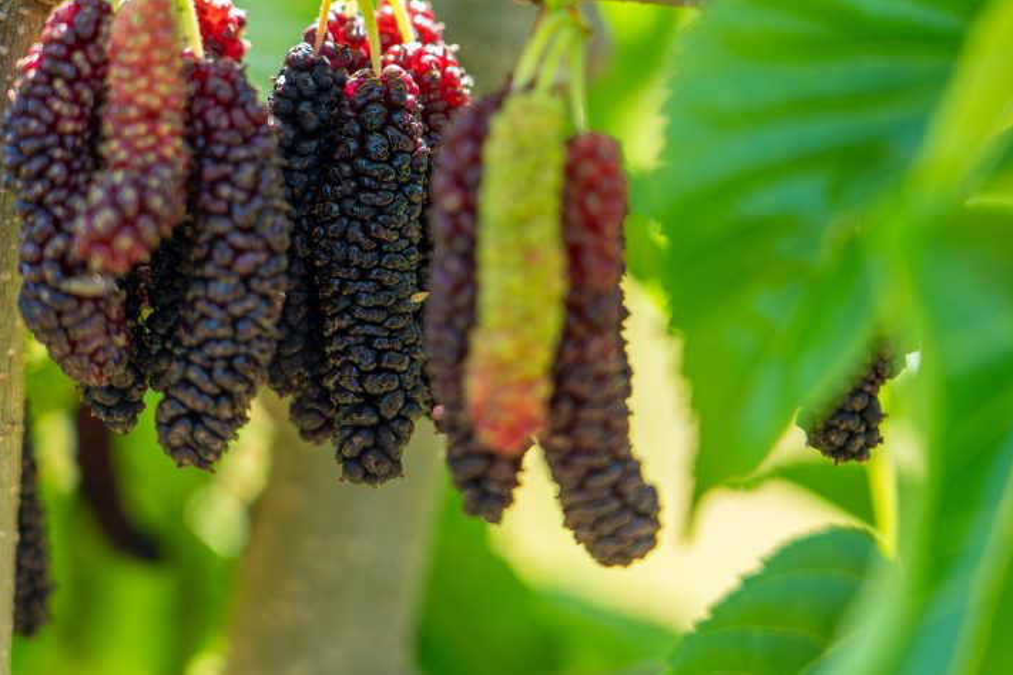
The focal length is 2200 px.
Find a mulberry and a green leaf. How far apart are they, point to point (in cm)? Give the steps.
Mulberry: pixel (596, 369), depth ≈ 21.3 cm
Green leaf: pixel (798, 174), depth ≈ 20.8 cm
Gap in the image plane ≈ 2.6 cm
Depth gap = 21.3 - 20.8 = 0.5 cm
Straight-line distance = √(gap in the image plane² + depth gap²) = √(2.6² + 0.5²) = 2.6 cm
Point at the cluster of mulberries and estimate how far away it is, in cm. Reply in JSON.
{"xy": [148, 215], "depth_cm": 22.2}
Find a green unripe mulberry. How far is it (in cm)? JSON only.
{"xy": [517, 272], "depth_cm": 20.5}
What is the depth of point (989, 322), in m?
0.198
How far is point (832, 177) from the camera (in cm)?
20.7
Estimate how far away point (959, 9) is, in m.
0.215
